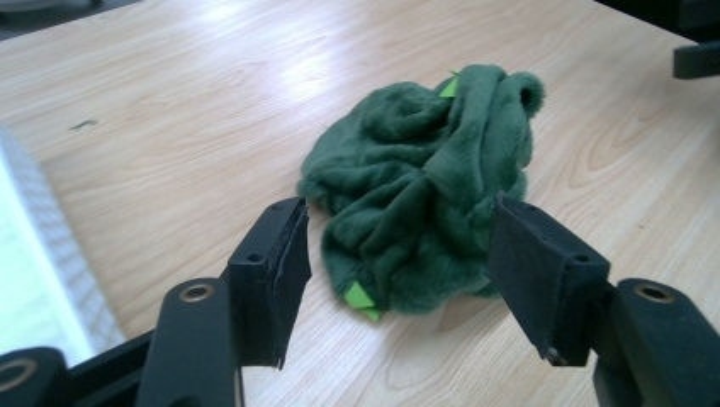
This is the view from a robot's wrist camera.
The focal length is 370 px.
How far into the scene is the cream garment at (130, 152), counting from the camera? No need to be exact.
No cream garment in this image.
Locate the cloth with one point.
(430, 192)
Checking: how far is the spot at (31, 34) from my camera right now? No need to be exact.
Around 37 centimeters.
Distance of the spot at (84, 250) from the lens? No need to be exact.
Around 23 centimeters.
